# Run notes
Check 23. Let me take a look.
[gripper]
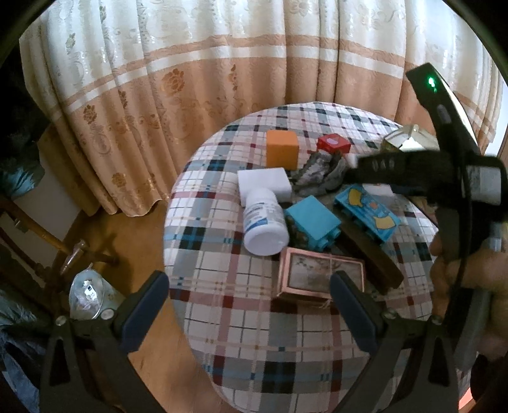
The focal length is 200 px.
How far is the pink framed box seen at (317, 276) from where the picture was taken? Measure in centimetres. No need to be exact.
13
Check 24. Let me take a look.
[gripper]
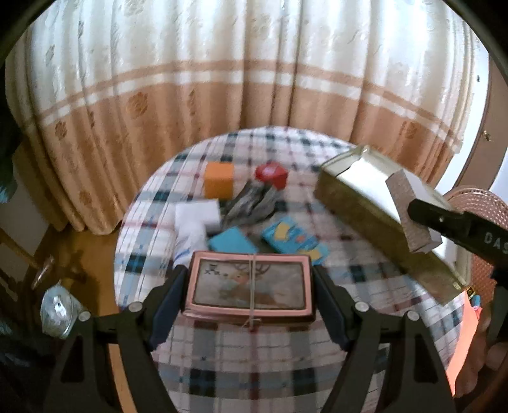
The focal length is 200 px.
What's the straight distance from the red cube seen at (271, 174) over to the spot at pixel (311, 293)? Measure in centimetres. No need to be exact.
20
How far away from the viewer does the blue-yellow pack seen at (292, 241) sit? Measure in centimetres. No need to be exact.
19
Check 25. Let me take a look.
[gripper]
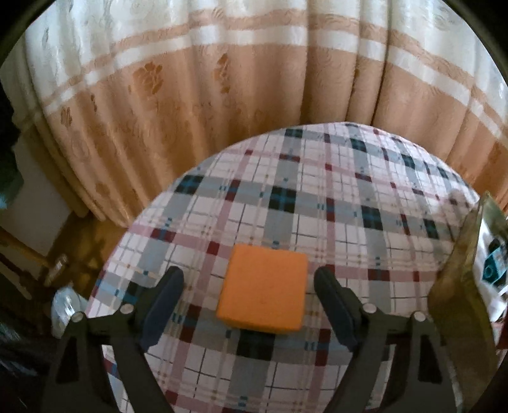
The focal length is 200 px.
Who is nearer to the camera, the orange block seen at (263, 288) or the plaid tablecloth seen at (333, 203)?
orange block
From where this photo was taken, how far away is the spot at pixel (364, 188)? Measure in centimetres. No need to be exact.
17
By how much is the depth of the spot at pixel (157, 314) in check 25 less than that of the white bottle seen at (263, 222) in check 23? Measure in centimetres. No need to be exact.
7
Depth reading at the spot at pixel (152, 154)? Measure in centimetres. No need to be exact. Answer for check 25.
43
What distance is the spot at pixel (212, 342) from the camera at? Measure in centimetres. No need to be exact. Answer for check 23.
11
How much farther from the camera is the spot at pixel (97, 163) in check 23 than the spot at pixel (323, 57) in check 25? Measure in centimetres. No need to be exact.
42
